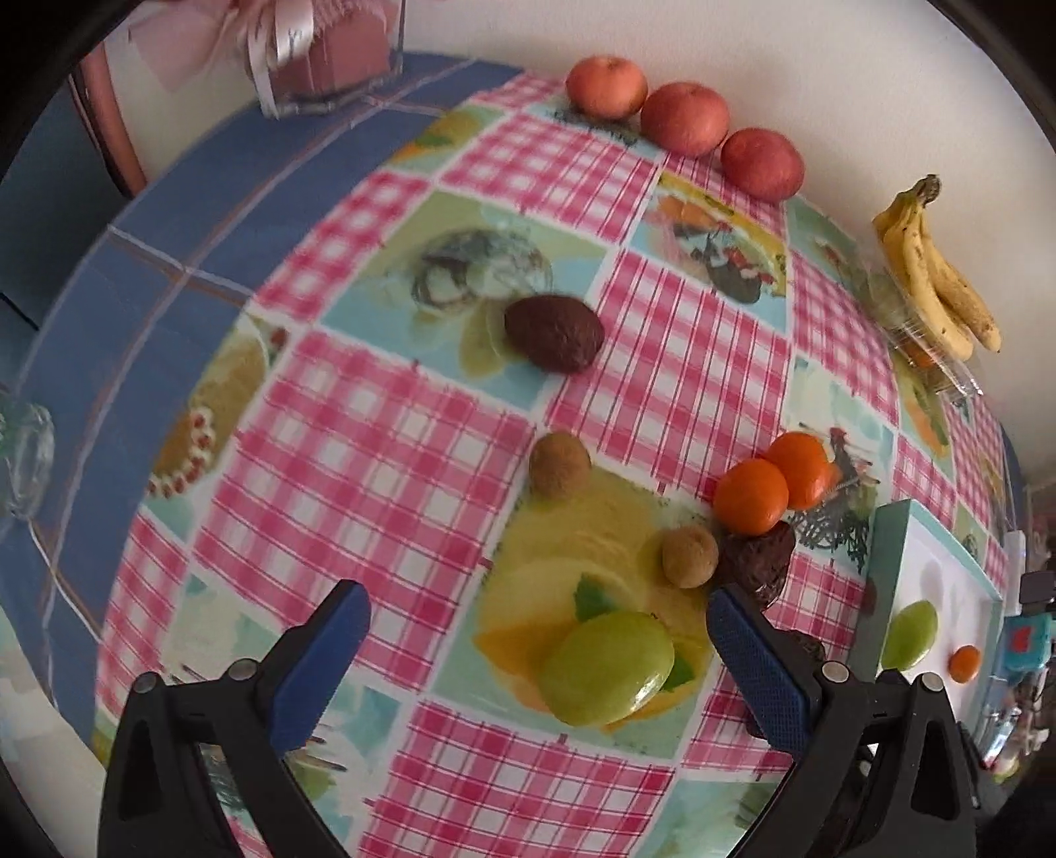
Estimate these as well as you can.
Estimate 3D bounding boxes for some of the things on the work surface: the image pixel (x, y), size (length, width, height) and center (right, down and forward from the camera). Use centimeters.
brown round fruit: [560, 464]; [2.4, 2.1, 2.2]; [1.1, 1.6, 15.8] cm
brown round fruit: [690, 553]; [2.6, 2.1, 1.9]; [6.5, 5.3, 15.4] cm
dark wrinkled fruit: [560, 334]; [4.2, 2.9, 2.7]; [0.9, -3.9, 17.3] cm

